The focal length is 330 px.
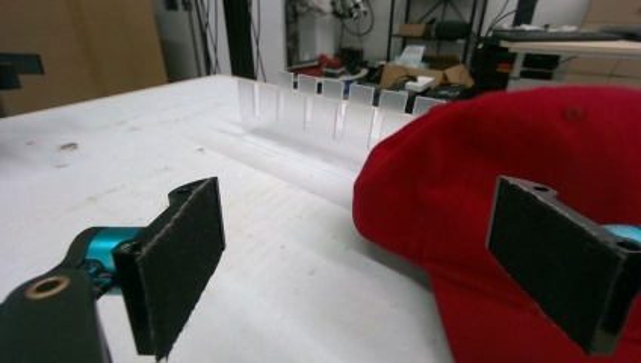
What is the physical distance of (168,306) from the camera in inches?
2.68

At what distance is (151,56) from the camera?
2.006m

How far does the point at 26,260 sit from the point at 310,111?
24.7cm

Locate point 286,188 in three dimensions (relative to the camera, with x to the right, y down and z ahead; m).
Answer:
(-0.030, 0.006, 0.296)

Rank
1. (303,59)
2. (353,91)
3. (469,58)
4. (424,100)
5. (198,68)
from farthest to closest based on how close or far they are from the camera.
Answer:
(303,59) > (469,58) > (198,68) > (353,91) > (424,100)

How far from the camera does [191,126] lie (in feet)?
1.422

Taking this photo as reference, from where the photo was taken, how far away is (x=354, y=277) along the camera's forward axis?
0.204 meters

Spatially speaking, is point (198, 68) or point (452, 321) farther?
point (198, 68)

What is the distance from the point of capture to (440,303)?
0.546 feet

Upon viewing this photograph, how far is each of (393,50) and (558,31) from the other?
2.078m

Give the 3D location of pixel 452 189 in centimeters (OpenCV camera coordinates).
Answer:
(6.8, 0.5, 16.9)

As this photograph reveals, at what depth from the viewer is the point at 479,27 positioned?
267.3 centimetres

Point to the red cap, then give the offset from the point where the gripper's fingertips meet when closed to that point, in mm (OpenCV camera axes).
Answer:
[484,174], offset (72, -10, 50)

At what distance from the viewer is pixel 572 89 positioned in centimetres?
15.1

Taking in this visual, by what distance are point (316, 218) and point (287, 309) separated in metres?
0.086

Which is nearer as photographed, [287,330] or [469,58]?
[287,330]

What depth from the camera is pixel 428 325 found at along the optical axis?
6.86 inches

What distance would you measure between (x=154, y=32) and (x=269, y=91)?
2048mm
